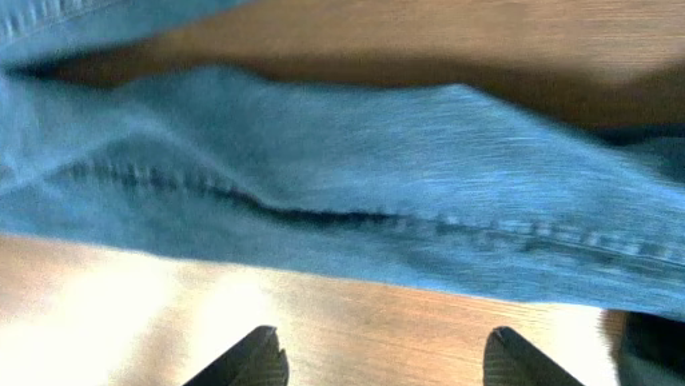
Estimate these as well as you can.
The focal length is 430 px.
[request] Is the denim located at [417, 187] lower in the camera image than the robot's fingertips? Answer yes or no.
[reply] No
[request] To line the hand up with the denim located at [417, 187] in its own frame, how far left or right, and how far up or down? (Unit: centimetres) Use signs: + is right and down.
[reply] 2.1, 4.2
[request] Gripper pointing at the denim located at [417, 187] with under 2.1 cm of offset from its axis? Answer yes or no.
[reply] No
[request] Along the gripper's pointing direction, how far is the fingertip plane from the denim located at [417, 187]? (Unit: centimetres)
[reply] 18.2
